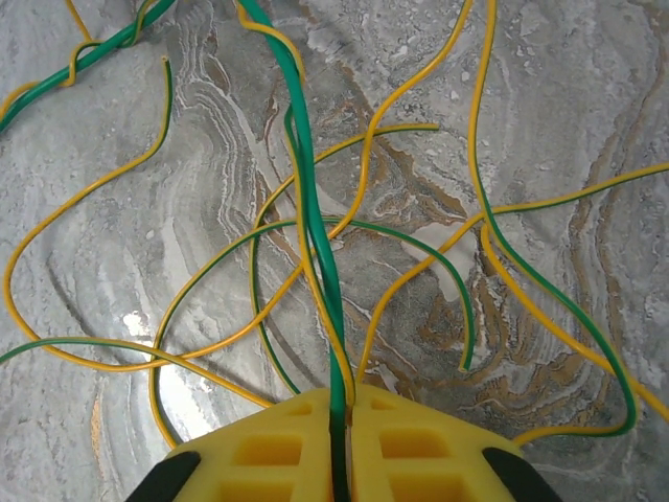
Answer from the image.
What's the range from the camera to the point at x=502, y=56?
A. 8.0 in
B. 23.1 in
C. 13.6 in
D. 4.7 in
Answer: D.
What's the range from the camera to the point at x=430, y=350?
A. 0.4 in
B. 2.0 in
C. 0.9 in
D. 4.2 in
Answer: D.
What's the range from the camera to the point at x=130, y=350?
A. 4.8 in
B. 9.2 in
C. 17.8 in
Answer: A.
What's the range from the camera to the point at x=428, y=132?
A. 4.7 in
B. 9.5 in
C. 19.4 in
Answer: A.
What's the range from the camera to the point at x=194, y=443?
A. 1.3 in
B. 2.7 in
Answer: B.
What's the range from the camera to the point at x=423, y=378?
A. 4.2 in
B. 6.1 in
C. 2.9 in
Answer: A.
